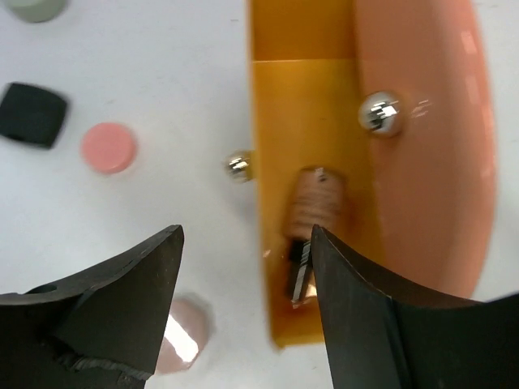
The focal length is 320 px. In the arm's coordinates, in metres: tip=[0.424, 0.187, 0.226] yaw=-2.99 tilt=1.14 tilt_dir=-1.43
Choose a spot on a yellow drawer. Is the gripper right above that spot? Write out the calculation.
Yellow drawer: at (280, 121)
Where the gripper would land: (250, 261)
Error right in the image ~ 0.024 m
Error up in the image ~ 0.105 m
Image right, in the arm's axes = (cos(yaw), sin(yaw)) = (cos(-2.99), sin(-2.99)) = (-0.989, -0.151)
Image up, in the arm's axes = (-sin(yaw), cos(yaw)) = (0.151, -0.989)
Move = error right * image right + error up * image up = 0.024 * (-0.989, -0.151) + 0.105 * (0.151, -0.989) = (-0.008, -0.107) m
Goal = tip + move = (0.424, 0.187) + (-0.008, -0.107) = (0.416, 0.080) m
Length of the move = sqrt((-0.008)**2 + (-0.107)**2) = 0.107 m
Lined up (within 0.02 m)? 0.107 >= 0.02, so no
